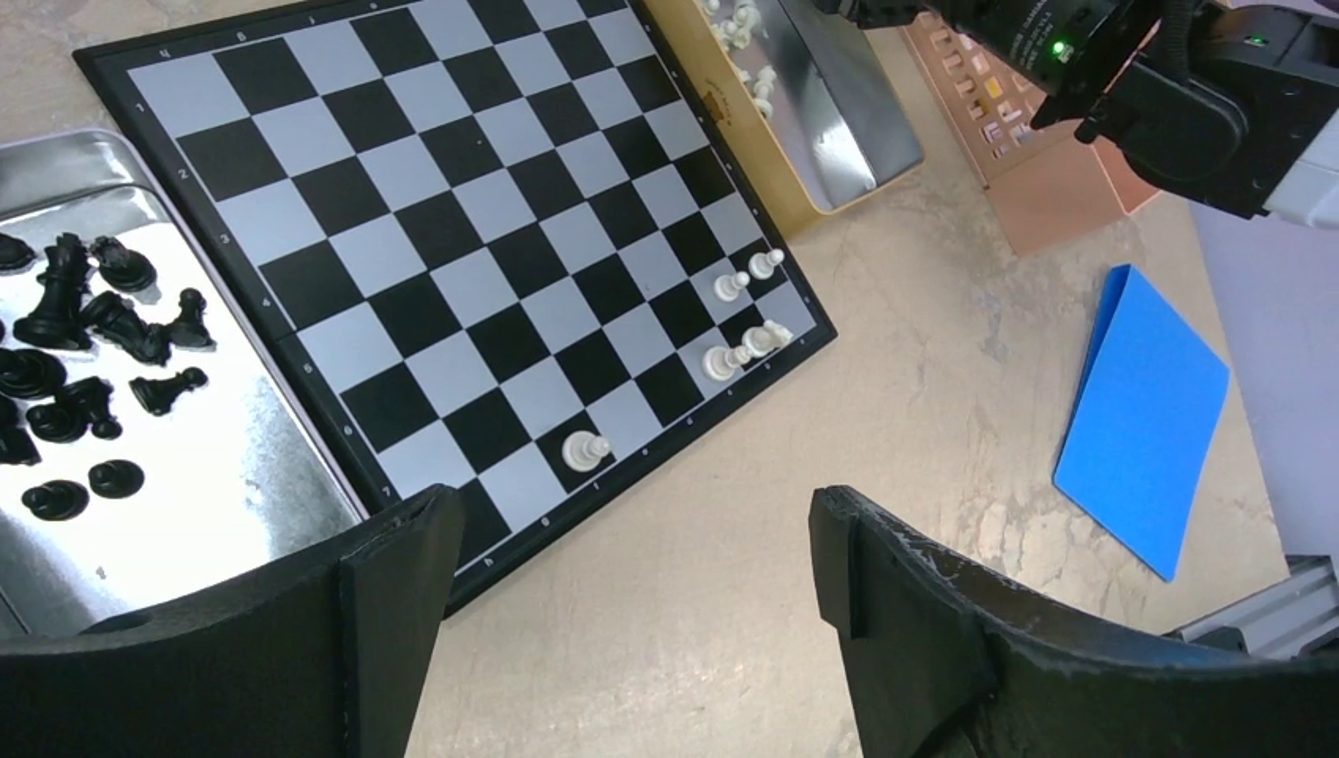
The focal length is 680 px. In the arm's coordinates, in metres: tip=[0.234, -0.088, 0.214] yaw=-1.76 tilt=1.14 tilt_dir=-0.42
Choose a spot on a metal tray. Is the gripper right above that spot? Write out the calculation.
Metal tray: pixel (243, 498)
Where the gripper would land: (476, 533)
Error right in the picture ~ -0.097 m
Error up in the picture ~ 0.012 m
Picture right, in the arm's axes = (cos(yaw), sin(yaw)) = (cos(-1.76), sin(-1.76)) = (-0.188, -0.982)
Picture up, in the arm's axes = (-sin(yaw), cos(yaw)) = (0.982, -0.188)
Move = error right * picture right + error up * picture up = -0.097 * (-0.188, -0.982) + 0.012 * (0.982, -0.188) = (0.030, 0.093) m
Goal = tip + move = (0.234, -0.088) + (0.030, 0.093) = (0.264, 0.005) m
Distance to move = sqrt(0.030**2 + 0.093**2) = 0.098 m
Lined up (within 0.02 m)? 0.098 >= 0.02, so no
